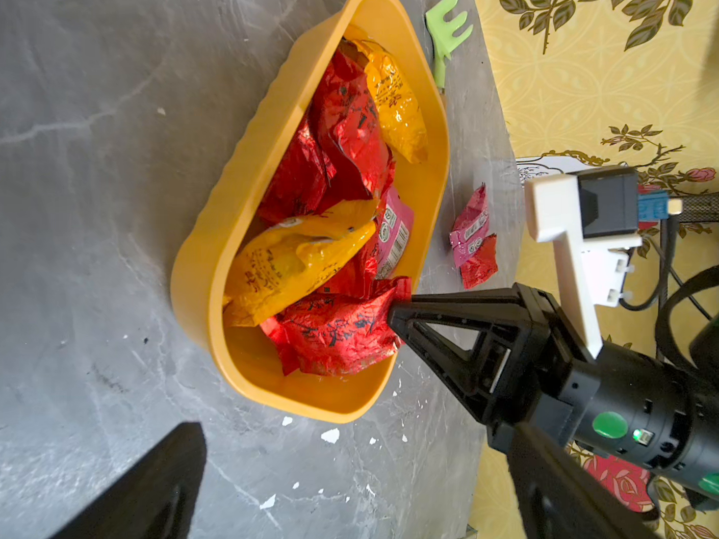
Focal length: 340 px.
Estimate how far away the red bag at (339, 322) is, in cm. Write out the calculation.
Real size ~ 5.4 cm
Edge pixels: (334, 294), (348, 374)
Size in pixels = sqrt((348 - 334)**2 + (374 - 294)**2) = 81 px
Depth = focal length * real size / size in pixels = 340 * 5.4 / 81 = 22.7 cm
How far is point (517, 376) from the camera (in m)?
0.192
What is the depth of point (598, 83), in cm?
59.7
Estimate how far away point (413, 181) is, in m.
0.313
